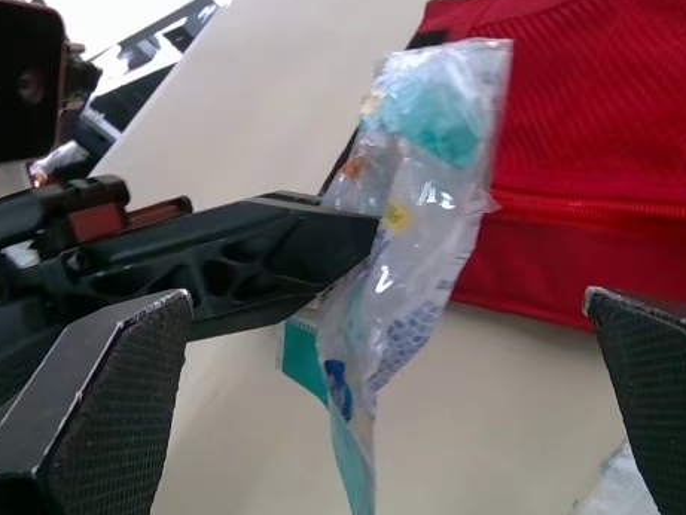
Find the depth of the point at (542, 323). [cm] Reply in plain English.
In this image, the depth of the point at (542, 323) is roughly 20.5 cm.
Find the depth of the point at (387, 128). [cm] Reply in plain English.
In this image, the depth of the point at (387, 128) is roughly 13.8 cm.
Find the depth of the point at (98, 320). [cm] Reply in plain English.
In this image, the depth of the point at (98, 320) is roughly 7.8 cm.
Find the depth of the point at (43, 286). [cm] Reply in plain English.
In this image, the depth of the point at (43, 286) is roughly 13.9 cm.
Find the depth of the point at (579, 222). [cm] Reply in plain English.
In this image, the depth of the point at (579, 222) is roughly 19.6 cm.
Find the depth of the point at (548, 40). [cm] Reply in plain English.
In this image, the depth of the point at (548, 40) is roughly 26.3 cm.
